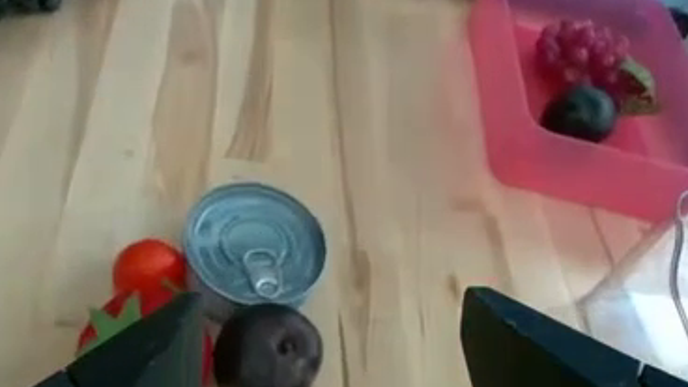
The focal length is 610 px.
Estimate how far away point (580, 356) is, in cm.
7.7
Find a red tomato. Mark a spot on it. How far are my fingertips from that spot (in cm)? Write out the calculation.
Where the fingertips would meet: pixel (347, 322), depth ≈ 10.9 cm
Red tomato: pixel (148, 264), depth ≈ 33.4 cm
Ahead = object depth − fingertip depth = 33.4 − 10.9 = 22.5 cm
Right of the fingertips ≈ -8.7 cm
Down from the fingertips ≈ 0.7 cm
Distance = √(ahead² + right² + down²) = √(22.5² + (-8.7)² + 0.7²) = 24.1 cm
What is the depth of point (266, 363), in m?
0.299
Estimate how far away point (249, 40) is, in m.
0.516
